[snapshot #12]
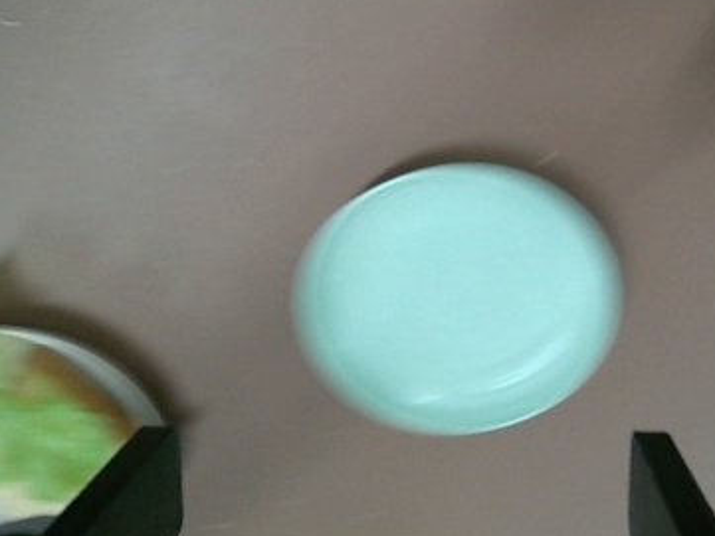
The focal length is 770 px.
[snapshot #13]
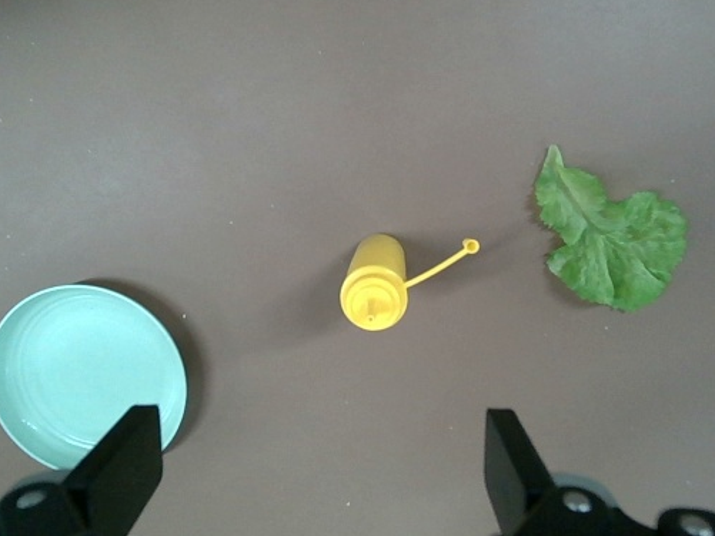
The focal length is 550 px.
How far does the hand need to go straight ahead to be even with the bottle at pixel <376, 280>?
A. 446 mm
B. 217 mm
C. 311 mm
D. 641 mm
B
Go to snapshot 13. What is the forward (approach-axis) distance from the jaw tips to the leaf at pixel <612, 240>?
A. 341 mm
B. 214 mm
A
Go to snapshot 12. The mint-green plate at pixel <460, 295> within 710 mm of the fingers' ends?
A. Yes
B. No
A
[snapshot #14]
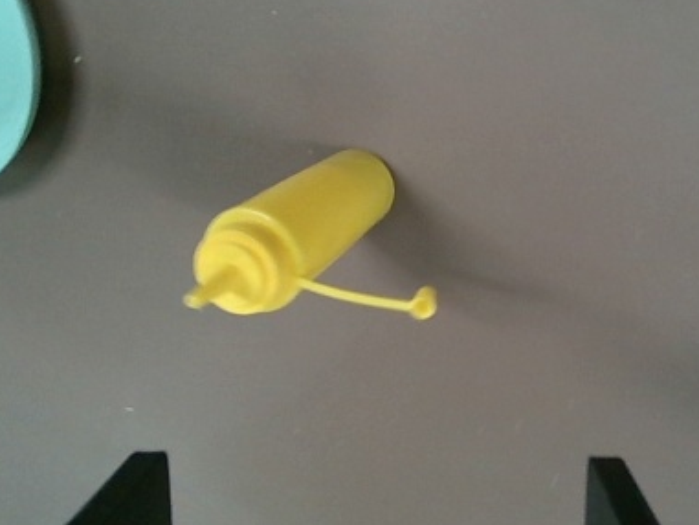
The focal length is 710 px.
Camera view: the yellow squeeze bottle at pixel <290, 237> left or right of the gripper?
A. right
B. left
B
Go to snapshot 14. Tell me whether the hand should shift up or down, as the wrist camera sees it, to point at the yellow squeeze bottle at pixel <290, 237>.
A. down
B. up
B
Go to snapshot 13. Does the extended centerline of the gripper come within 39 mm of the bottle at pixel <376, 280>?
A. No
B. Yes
B
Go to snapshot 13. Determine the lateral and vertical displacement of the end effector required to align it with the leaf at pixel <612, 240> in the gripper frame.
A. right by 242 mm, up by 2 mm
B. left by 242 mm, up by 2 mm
A
